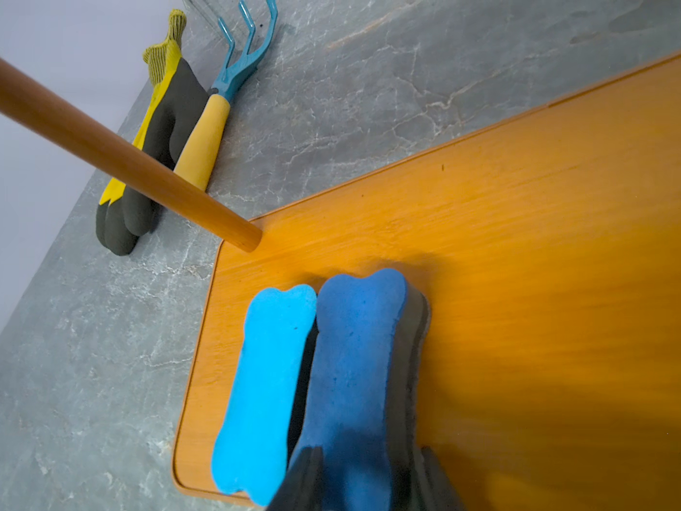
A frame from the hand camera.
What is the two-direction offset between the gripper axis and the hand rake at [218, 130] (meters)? left by 0.121 m / up by 0.073 m
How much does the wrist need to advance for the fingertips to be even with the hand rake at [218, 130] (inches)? ~9.0 in
